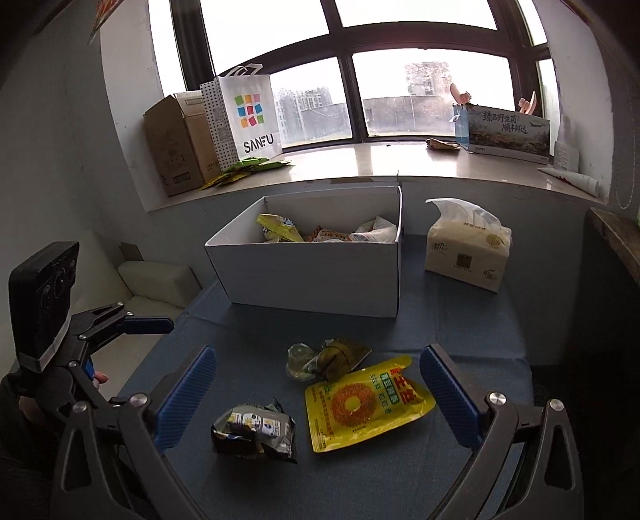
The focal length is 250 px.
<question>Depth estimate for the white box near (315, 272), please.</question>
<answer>32.1 centimeters.</answer>
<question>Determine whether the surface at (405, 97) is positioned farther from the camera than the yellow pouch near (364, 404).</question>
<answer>Yes.</answer>
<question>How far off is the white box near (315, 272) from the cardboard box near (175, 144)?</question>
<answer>81.0 centimeters.</answer>
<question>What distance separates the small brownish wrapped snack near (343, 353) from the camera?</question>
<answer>26.5 centimeters.</answer>
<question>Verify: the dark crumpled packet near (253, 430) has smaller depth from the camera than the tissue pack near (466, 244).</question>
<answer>Yes.</answer>
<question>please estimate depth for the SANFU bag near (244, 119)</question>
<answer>78.3 centimeters.</answer>
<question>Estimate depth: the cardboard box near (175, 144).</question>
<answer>70.9 centimeters.</answer>
